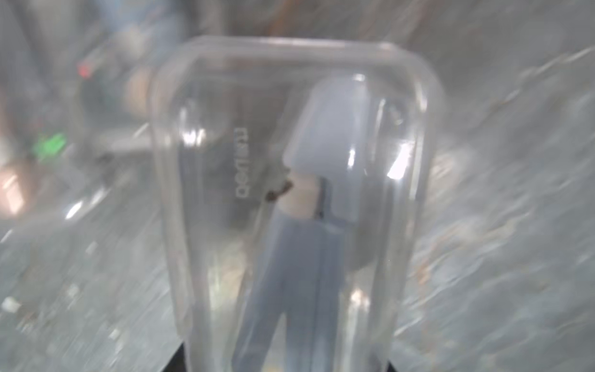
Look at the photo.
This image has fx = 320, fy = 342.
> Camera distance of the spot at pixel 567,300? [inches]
4.5 inches.
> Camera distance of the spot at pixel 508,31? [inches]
3.3 inches.
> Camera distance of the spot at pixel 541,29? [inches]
3.2 inches.
